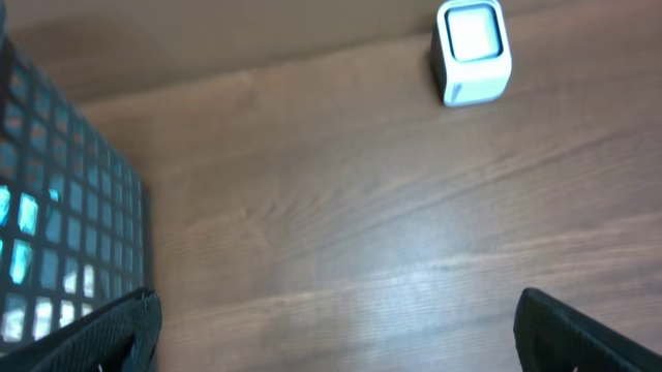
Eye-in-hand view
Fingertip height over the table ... 32.4 cm
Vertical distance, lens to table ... 42.4 cm
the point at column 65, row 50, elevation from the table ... 8.8 cm
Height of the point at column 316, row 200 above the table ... 0.0 cm
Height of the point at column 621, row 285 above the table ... 0.0 cm
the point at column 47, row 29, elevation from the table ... 12.3 cm
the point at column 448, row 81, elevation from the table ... 5.1 cm
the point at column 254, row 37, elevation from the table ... 4.8 cm
